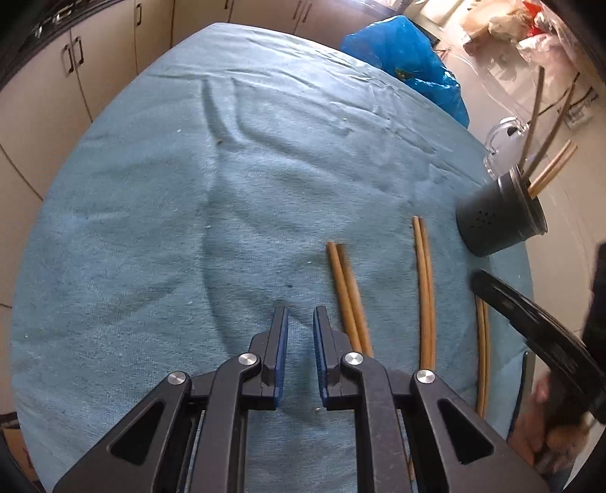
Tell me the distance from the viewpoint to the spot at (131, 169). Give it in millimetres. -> 124 millimetres
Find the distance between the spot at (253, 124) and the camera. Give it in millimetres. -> 170 millimetres
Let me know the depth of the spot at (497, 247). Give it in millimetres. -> 194 millimetres
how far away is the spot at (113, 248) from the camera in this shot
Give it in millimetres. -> 106 millimetres
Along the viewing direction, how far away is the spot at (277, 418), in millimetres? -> 109 millimetres
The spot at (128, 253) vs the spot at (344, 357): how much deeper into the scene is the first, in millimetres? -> 32 millimetres
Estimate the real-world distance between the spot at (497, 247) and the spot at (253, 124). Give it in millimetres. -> 282 millimetres
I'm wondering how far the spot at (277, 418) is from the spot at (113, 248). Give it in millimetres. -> 139 millimetres
